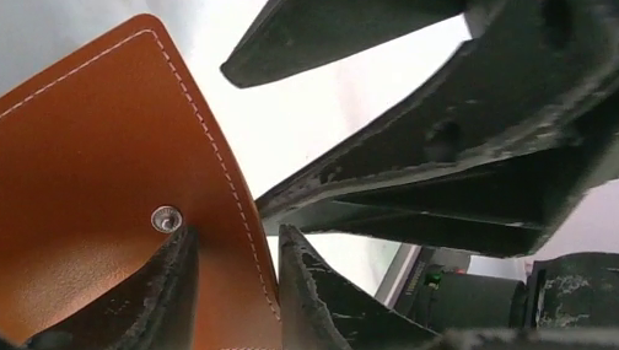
**quick q: the spot at (x=536, y=106) farther from cam than the card holder @ (x=50, y=183)? Answer in JSON.**
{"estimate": false}

**quick q: the spot at (x=316, y=97) farther from cam than the spot at (x=275, y=188)? Answer in JSON.**
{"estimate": true}

**More than 6 cm between the camera and the spot at (x=124, y=219)? Answer in JSON.**
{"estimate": true}

**What's the depth to the spot at (x=118, y=208) in cm? A rough figure will do. Answer in JSON.**
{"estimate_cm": 13}

**What is the Euclidean distance between the spot at (x=242, y=184) and the spot at (x=316, y=97) in cm? A rough figure will do. Answer in JSON.**
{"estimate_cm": 14}

**How far is the spot at (x=242, y=184) from me, looking through this camera in cm? A rough figure will do. Answer in JSON.**
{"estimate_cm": 14}

**Guess how far the spot at (x=356, y=206) is from the lens. Report lengths in cm. A rough figure will do. Answer in JSON.**
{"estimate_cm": 15}

